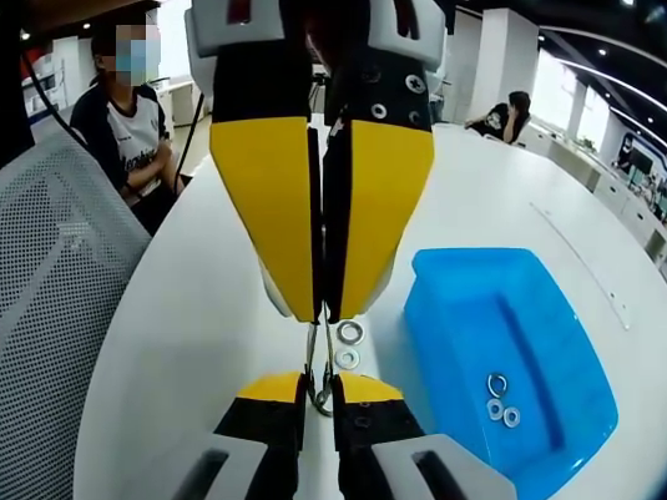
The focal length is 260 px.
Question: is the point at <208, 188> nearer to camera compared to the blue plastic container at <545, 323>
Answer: nope

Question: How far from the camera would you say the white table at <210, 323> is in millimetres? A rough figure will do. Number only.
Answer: 167

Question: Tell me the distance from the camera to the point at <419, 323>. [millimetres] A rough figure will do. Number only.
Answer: 158

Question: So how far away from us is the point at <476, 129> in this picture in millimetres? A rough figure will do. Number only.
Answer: 1930

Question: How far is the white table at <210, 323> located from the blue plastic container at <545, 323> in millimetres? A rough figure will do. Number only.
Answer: 253

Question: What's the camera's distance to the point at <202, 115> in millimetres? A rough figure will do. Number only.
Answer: 3715

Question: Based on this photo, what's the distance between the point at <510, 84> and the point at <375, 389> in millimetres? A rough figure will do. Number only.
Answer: 4634

